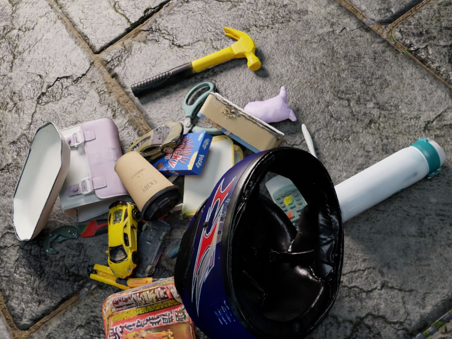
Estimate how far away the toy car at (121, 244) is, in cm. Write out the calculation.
Edges: (124, 201), (122, 278)
Physical span across the line of sight ≈ 15.3 cm
Span in pixels = sqrt((124 - 122)^2 + (278 - 201)^2) = 77 px
Focal length ≈ 460 px
Depth = focal length * physical span / span in pixels = 460 * 15.3 / 77 = 91.4 cm
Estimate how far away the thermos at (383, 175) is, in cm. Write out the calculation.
Edges: (340, 204), (442, 147)
Physical span across the line of sight ≈ 21.3 cm
Span in pixels = sqrt((442 - 340)^2 + (204 - 147)^2) = 117 px
Depth = focal length * physical span / span in pixels = 460 * 21.3 / 117 = 83.7 cm
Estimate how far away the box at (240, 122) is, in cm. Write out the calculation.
Edges: (204, 101), (278, 145)
Physical span across the line of sight ≈ 17.2 cm
Span in pixels = sqrt((278 - 204)^2 + (145 - 101)^2) = 86 px
Depth = focal length * physical span / span in pixels = 460 * 17.2 / 86 = 92.0 cm
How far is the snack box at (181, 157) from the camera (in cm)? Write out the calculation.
Edges: (165, 175), (210, 134)
Physical span across the line of sight ≈ 12.3 cm
Span in pixels = sqrt((210 - 165)^2 + (175 - 134)^2) = 61 px
Depth = focal length * physical span / span in pixels = 460 * 12.3 / 61 = 92.8 cm
